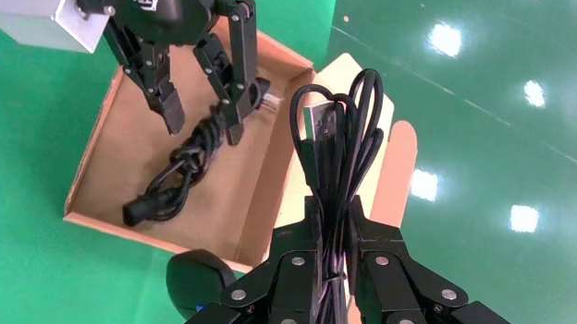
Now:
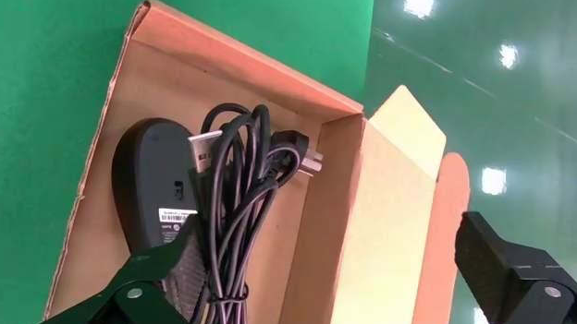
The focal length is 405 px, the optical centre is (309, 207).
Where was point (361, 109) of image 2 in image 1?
[311, 65]
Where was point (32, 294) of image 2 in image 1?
[76, 157]
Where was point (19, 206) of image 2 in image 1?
[73, 100]
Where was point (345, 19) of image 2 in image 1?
[310, 11]
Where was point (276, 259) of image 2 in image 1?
[245, 173]
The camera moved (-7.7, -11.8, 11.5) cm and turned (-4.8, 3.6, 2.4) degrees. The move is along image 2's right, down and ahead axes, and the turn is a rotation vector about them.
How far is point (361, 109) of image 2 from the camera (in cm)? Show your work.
In image 1: (311, 65)
Lens distortion: small
Corrected for the turn = (311, 65) rotated by (4.8, -3.6, -2.4) degrees = (278, 26)
Parallax in x = 278 - 361 = -83 px
Pixels from centre = 278 - 309 = -31 px
Depth = (focal length * move right - pixels from centre * move ahead) / parallax = (405 * (-7.7) - (-31) * 11.5) / (-83) = (-3118.5 - (-356.5)) / (-83) = -2762 / (-83) = 33.3 cm
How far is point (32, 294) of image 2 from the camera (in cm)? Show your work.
In image 1: (76, 157)
Lens distortion: small
Corrected for the turn = (76, 157) rotated by (4.8, -3.6, -2.4) degrees = (35, 130)
Parallax in y = 130 - 294 = -164 px
Pixels from centre = 130 - 207 = -77 px
Depth = (focal length * move down - pixels from centre * move ahead) / parallax = (405 * (-11.8) - (-77) * 11.5) / (-164) = (-4779 - (-885.5)) / (-164) = -3893.5 / (-164) = 23.7 cm
